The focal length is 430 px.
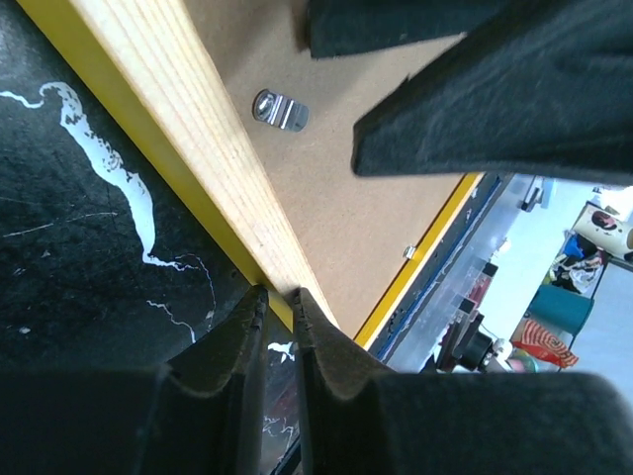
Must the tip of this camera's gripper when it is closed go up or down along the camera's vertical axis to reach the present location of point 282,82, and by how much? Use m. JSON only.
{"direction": "up", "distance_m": 0.059}

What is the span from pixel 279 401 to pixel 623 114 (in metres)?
0.222

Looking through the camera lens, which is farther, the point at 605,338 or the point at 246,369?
the point at 605,338

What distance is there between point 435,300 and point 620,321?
8.507ft

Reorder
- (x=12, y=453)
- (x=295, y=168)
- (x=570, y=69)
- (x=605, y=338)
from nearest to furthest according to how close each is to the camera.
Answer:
(x=12, y=453) < (x=570, y=69) < (x=295, y=168) < (x=605, y=338)

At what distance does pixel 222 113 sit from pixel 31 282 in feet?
0.171

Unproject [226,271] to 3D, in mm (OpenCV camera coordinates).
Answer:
(-30, 11, 141)

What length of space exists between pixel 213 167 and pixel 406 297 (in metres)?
0.353

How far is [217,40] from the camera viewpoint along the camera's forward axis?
0.088 meters

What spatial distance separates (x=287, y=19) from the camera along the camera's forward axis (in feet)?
0.330

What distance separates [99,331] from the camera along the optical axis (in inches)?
4.12

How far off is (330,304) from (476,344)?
1.058 meters

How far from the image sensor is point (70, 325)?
96 millimetres

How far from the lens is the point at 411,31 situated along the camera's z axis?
0.341 ft

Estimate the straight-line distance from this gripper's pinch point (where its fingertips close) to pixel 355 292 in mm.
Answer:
93

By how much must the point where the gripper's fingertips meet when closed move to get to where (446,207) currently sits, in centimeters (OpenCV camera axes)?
(10.6, -4.1, 16.3)

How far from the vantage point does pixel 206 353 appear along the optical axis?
8.4 cm

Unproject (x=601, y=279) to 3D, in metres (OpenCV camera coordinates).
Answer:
(1.717, 0.255, 2.691)

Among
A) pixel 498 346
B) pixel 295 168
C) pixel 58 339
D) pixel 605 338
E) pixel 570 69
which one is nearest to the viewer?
pixel 570 69

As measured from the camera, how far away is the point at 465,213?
45.8 cm

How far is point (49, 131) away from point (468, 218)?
0.468m

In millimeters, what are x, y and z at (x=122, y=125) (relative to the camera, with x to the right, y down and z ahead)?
(-39, -22, 83)

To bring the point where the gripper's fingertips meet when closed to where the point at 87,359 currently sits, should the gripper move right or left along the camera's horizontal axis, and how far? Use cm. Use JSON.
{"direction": "left", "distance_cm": 4.5}

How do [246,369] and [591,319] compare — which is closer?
[246,369]

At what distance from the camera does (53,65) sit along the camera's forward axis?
6.8cm

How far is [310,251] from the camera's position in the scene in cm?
16.7
